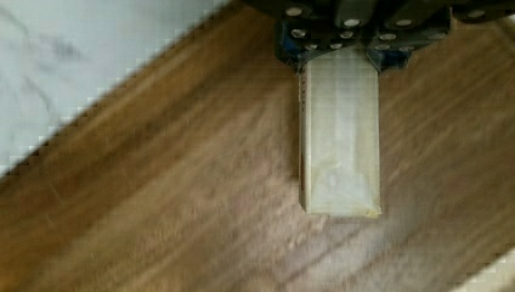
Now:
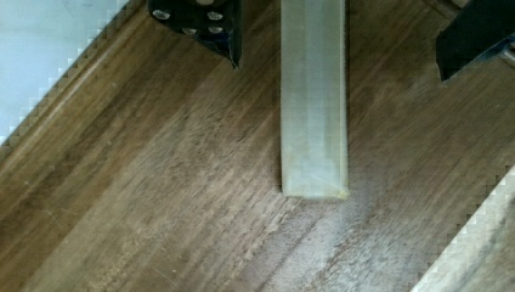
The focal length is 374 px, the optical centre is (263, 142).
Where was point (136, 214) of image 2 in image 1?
[199, 188]
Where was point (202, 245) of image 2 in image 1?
[252, 226]
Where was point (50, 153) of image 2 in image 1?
[132, 117]
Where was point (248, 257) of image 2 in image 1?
[291, 247]
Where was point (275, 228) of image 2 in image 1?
[320, 227]
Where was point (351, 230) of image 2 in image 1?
[389, 244]
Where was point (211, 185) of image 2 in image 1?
[270, 177]
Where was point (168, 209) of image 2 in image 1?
[228, 190]
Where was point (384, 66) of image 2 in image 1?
[456, 101]
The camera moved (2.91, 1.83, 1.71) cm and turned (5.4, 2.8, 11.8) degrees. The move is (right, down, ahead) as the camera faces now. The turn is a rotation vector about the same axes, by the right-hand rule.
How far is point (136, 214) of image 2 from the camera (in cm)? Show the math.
In image 1: (199, 188)
Lens distortion: small
Corrected for the turn = (199, 188) rotated by (-5.4, -2.8, -11.8) degrees = (194, 239)
Shift in x = 194 - 136 = 58 px
Pixels from centre = 194 - 263 = -69 px
Depth = (focal length * move right - pixels from centre * move ahead) / shift = (374 * 2.91 - (-69) * 1.71) / 58 = (1088.34 - (-117.99)) / 58 = 1206.33 / 58 = 20.8 cm
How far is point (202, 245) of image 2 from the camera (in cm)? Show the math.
In image 1: (252, 226)
Lens distortion: small
Corrected for the turn = (252, 226) rotated by (-5.4, -2.8, -11.8) degrees = (255, 266)
Shift in x = 255 - 202 = 53 px
Pixels from centre = 255 - 263 = -8 px
Depth = (focal length * move right - pixels from centre * move ahead) / shift = (374 * 2.91 - (-8) * 1.71) / 53 = (1088.34 - (-13.68)) / 53 = 1102.02 / 53 = 20.8 cm
